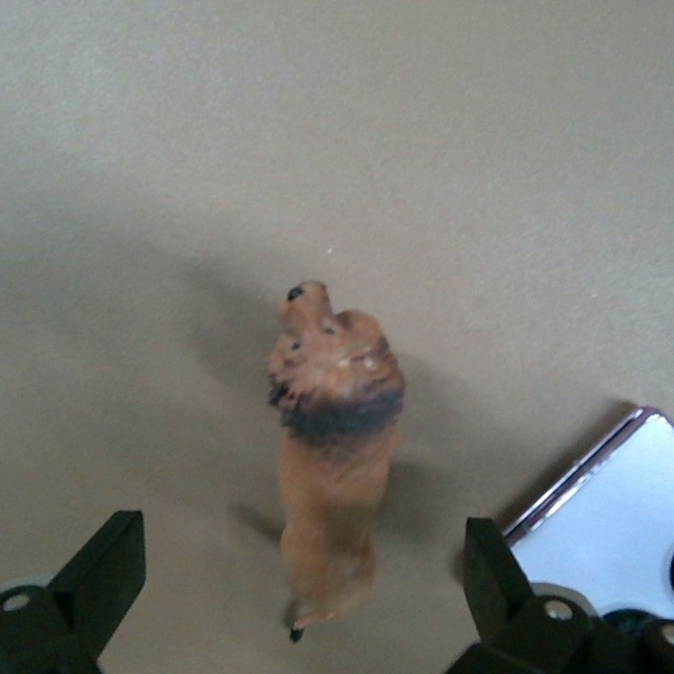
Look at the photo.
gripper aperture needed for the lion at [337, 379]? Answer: About 0.028 meters
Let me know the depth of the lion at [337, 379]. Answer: About 0.111 meters
